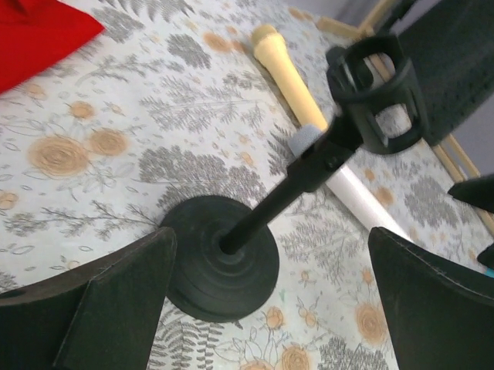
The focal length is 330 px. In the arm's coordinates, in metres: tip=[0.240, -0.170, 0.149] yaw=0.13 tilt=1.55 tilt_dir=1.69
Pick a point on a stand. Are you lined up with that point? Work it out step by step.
Stand: at (223, 279)
Going straight down, the gripper lands at: (176, 316)
Offset right in the picture: about 0.026 m
Offset up in the picture: about 0.028 m
Picture right, in the arm's axes = (cos(yaw), sin(yaw)) = (cos(0.13), sin(0.13)) = (0.992, 0.130)
Picture up, in the arm's axes = (-sin(yaw), cos(yaw)) = (-0.130, 0.992)
Move = offset right * picture right + offset up * picture up = 0.026 * (0.992, 0.130) + 0.028 * (-0.130, 0.992) = (0.022, 0.031) m
Target = tip + move = (0.240, -0.170) + (0.022, 0.031) = (0.262, -0.139) m
Length of the move = sqrt(0.022^2 + 0.031^2) = 0.038 m
Lined up (within 0.02 m)? 0.038 >= 0.02, so no
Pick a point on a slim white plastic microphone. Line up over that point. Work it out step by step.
Slim white plastic microphone: at (343, 183)
Going straight down, the gripper lands at: (176, 316)
Offset right in the picture: about 0.160 m
Offset up in the picture: about 0.177 m
Picture right, in the arm's axes = (cos(yaw), sin(yaw)) = (cos(0.13), sin(0.13)) = (0.992, 0.130)
Picture up, in the arm's axes = (-sin(yaw), cos(yaw)) = (-0.130, 0.992)
Move = offset right * picture right + offset up * picture up = 0.160 * (0.992, 0.130) + 0.177 * (-0.130, 0.992) = (0.136, 0.196) m
Target = tip + move = (0.240, -0.170) + (0.136, 0.196) = (0.376, 0.026) m
Length of the move = sqrt(0.136^2 + 0.196^2) = 0.239 m
Lined up before moving (within 0.02 m)? 0.239 >= 0.02, so no
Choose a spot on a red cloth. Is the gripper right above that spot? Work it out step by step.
Red cloth: at (14, 36)
Going straight down, the gripper lands at: (176, 316)
Offset right in the picture: about -0.188 m
Offset up in the picture: about 0.198 m
Picture right, in the arm's axes = (cos(yaw), sin(yaw)) = (cos(0.13), sin(0.13)) = (0.992, 0.130)
Picture up, in the arm's axes = (-sin(yaw), cos(yaw)) = (-0.130, 0.992)
Move = offset right * picture right + offset up * picture up = -0.188 * (0.992, 0.130) + 0.198 * (-0.130, 0.992) = (-0.212, 0.172) m
Target = tip + move = (0.240, -0.170) + (-0.212, 0.172) = (0.028, 0.002) m
Length of the move = sqrt((-0.212)^2 + 0.172^2) = 0.273 m
Lined up (within 0.02 m)? 0.273 >= 0.02, so no
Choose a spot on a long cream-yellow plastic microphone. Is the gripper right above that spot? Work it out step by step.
Long cream-yellow plastic microphone: at (268, 42)
Going straight down, the gripper lands at: (176, 316)
Offset right in the picture: about 0.044 m
Offset up in the picture: about 0.373 m
Picture right, in the arm's axes = (cos(yaw), sin(yaw)) = (cos(0.13), sin(0.13)) = (0.992, 0.130)
Picture up, in the arm's axes = (-sin(yaw), cos(yaw)) = (-0.130, 0.992)
Move = offset right * picture right + offset up * picture up = 0.044 * (0.992, 0.130) + 0.373 * (-0.130, 0.992) = (-0.005, 0.376) m
Target = tip + move = (0.240, -0.170) + (-0.005, 0.376) = (0.235, 0.206) m
Length of the move = sqrt((-0.005)^2 + 0.376^2) = 0.376 m
Lined up (within 0.02 m)? 0.376 >= 0.02, so no
